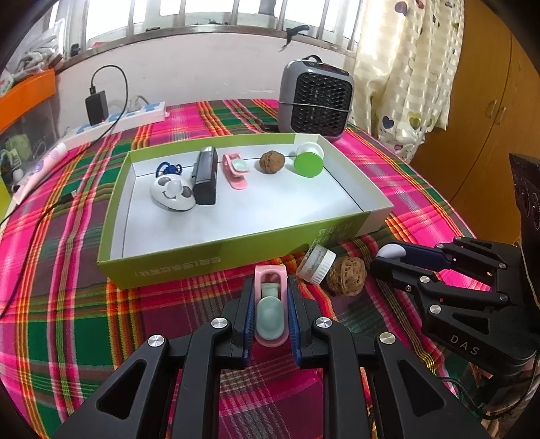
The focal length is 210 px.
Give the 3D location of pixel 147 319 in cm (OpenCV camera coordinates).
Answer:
(-8.0, 5.9, 11.1)

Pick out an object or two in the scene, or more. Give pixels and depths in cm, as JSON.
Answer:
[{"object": "small white jar", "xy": [317, 263], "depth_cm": 13.0}, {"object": "pink clip", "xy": [270, 304], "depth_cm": 9.8}, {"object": "green box", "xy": [216, 257], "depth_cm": 12.6}, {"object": "grey heater", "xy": [316, 100], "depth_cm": 25.2}, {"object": "walnut", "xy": [347, 275], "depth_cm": 12.8}, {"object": "knob", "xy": [392, 250], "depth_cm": 14.2}]

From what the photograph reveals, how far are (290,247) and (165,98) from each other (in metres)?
0.54

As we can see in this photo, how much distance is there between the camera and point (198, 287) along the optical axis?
0.437ft

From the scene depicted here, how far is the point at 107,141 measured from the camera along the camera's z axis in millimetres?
264

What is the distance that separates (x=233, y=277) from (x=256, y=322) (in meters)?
0.05

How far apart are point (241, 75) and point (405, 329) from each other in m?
0.63

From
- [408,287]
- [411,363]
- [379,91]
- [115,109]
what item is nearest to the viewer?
[411,363]

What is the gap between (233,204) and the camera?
189mm

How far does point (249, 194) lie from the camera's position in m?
0.20

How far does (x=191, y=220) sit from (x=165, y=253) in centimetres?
6.8

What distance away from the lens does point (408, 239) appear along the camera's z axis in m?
0.19

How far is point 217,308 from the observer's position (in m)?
0.13

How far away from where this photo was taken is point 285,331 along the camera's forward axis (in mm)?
95

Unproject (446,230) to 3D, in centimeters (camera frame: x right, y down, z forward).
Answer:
(25.4, 0.2, 22.0)

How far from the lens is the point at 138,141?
0.26 meters

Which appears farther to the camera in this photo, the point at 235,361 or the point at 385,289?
the point at 385,289

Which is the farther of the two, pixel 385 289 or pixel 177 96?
pixel 177 96
